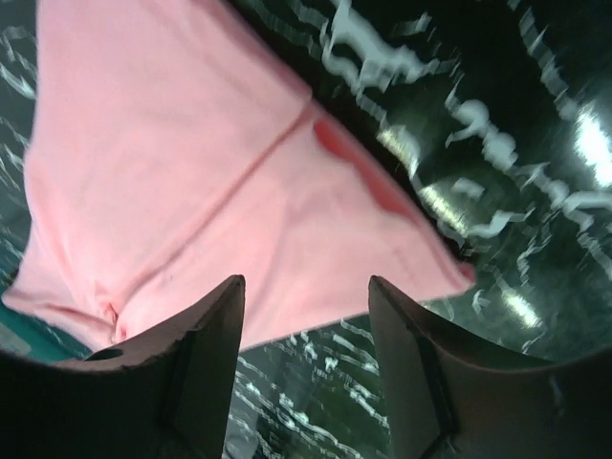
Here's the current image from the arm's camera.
the pink cloth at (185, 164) left or right of hand: Left
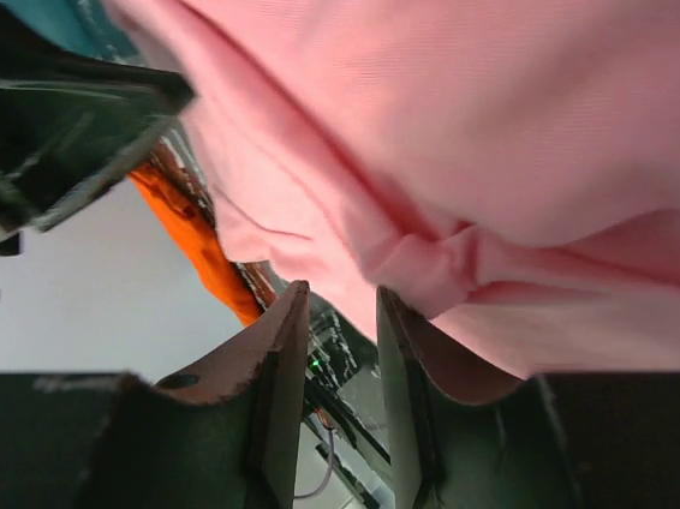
the pink cloth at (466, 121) left or right of hand: Right
